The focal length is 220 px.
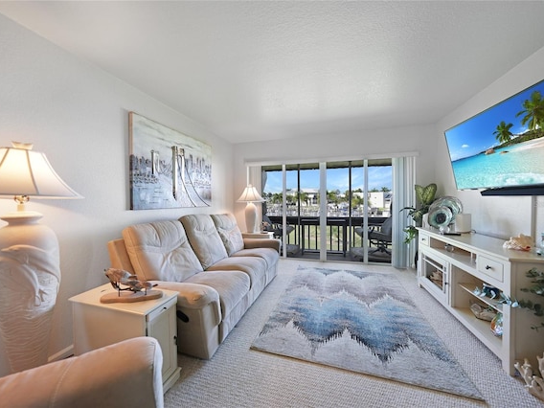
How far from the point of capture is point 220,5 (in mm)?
1282

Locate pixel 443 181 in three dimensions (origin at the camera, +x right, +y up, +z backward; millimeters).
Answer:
(2515, 330, -3381)

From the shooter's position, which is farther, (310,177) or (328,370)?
(310,177)

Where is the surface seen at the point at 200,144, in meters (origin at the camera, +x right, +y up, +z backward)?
(-1.09, 0.90, -3.24)

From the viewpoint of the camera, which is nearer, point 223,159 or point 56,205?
point 56,205

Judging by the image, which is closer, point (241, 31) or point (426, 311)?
point (241, 31)

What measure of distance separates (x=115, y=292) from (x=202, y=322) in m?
0.61

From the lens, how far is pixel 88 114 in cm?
174

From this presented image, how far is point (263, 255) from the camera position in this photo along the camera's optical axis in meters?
2.83

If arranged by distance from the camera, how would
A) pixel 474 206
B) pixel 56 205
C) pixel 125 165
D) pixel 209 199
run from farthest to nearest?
pixel 209 199 → pixel 474 206 → pixel 125 165 → pixel 56 205

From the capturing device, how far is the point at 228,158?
4.30m

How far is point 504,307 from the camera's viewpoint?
1581 millimetres

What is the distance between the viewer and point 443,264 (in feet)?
7.70

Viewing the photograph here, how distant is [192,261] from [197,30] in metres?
1.94

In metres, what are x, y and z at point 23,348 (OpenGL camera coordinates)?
(-1.33, -0.77, -1.10)

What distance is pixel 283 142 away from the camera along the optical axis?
14.0ft

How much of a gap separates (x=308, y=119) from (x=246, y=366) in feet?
9.89

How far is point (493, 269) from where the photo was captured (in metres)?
1.68

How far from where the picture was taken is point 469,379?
1480 millimetres

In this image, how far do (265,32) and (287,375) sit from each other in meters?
2.33

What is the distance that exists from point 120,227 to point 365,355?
2.34 metres

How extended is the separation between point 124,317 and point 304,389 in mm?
1177

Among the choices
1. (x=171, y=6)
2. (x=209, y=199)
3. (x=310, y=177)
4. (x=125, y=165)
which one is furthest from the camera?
(x=310, y=177)
